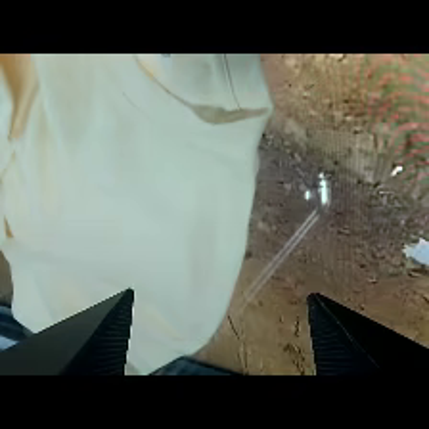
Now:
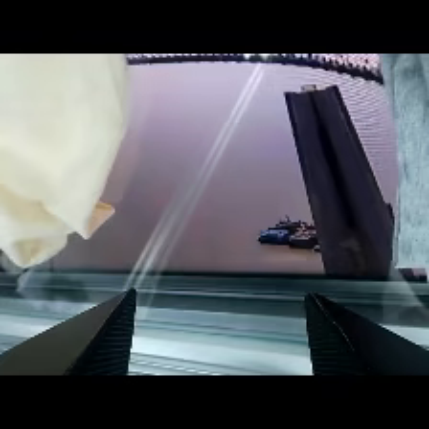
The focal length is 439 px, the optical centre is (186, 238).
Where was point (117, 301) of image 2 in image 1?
on the gripper
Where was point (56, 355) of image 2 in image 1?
on the gripper
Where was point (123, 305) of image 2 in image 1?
on the gripper
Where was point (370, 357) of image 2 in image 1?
on the gripper
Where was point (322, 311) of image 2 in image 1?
on the gripper
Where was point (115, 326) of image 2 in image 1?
on the gripper
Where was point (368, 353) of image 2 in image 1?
on the gripper
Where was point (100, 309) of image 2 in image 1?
on the gripper
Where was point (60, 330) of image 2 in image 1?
on the gripper
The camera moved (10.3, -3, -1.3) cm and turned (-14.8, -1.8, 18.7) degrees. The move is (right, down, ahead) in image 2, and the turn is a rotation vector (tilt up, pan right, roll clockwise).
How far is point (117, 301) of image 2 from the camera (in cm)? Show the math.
Match in image 1: it moves with the camera, so can't triangulate
Depth by eye ~ 15.1 cm
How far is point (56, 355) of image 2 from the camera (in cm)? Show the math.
Match in image 1: it moves with the camera, so can't triangulate
Depth by eye ~ 11.0 cm
